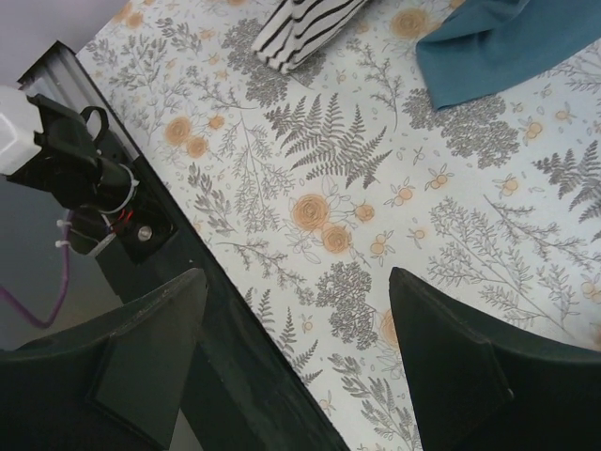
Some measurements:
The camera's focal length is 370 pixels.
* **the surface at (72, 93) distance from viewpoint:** 560 mm.
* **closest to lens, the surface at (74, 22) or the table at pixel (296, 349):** The table at pixel (296, 349).
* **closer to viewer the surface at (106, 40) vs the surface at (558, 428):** The surface at (558, 428).
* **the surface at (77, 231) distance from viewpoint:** 486 mm.
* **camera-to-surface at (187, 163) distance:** 458 mm.
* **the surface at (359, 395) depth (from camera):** 338 mm.
